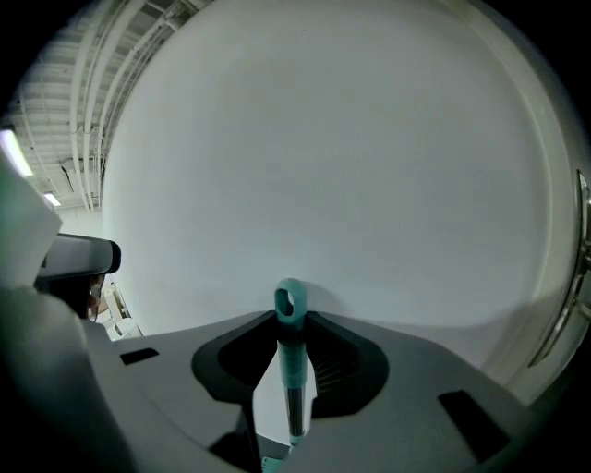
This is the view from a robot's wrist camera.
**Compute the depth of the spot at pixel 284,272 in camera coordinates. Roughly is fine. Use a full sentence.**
The spot at pixel 284,272 appears at a camera distance of 0.10 m.

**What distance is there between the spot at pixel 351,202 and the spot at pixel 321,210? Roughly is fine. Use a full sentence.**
The spot at pixel 351,202 and the spot at pixel 321,210 are 0.02 m apart.

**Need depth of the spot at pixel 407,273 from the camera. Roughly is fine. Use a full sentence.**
From the lens, the spot at pixel 407,273 is about 0.07 m away.

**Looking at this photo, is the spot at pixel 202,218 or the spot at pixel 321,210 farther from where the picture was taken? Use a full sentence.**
When the spot at pixel 202,218 and the spot at pixel 321,210 are compared by camera distance, the farther is the spot at pixel 202,218.

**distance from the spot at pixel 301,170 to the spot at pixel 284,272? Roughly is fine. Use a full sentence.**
The straight-line distance between the spot at pixel 301,170 and the spot at pixel 284,272 is 0.07 m.

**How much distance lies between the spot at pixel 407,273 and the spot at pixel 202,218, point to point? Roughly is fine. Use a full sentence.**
A string stretched from the spot at pixel 407,273 to the spot at pixel 202,218 would measure 0.17 m.

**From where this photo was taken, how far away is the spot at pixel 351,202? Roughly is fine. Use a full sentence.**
The estimated depth of the spot at pixel 351,202 from the camera is 0.08 m.

